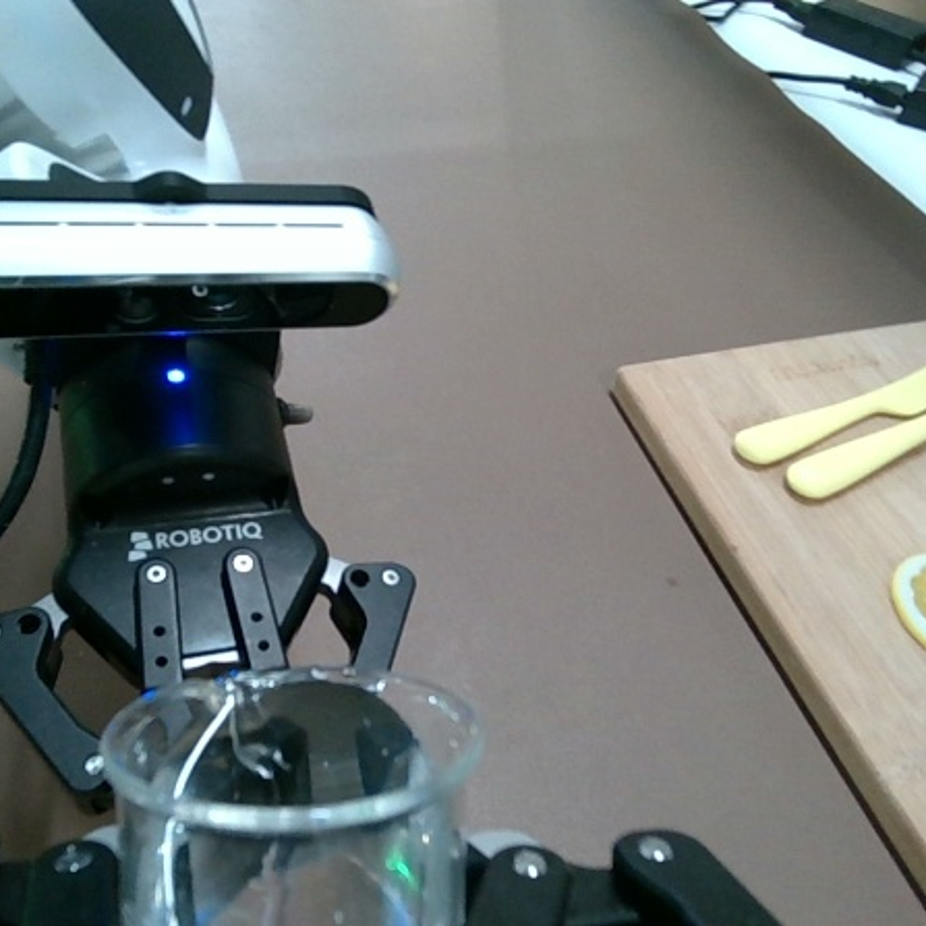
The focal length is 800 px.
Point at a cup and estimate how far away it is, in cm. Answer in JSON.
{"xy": [288, 840], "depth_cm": 11.3}
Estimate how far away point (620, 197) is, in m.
0.588
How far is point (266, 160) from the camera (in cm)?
60.0
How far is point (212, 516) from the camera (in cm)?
21.8
